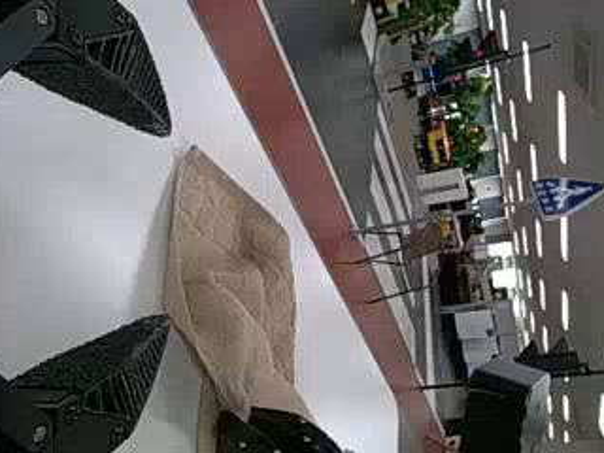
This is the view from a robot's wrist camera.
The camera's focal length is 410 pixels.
Which is closer: point column 80, row 301, point column 208, row 397?
point column 80, row 301
Measure the straight-line distance from point column 80, row 301 to point column 587, row 36. I need it in m. Leave out the unit.
5.81
camera to point column 587, row 36 distance pls
I need it in m. Leave out the unit.
4.42
Which has the lower depth value, point column 410, row 144 or point column 257, row 36?
point column 257, row 36
Checking: how far is point column 367, row 68 from my camera right now? I need it in m. Leave out the unit.
6.06
Q: distance between point column 410, row 144 and point column 442, row 295? I need it in m. Leave out the unit.
3.44
What is the distance between point column 257, row 36 and point column 367, row 68, measured point to point? I need it in m. Leave out the unit.
3.90
Depth to point column 442, row 295, please. I need it in m. Leave out the unit.
9.02
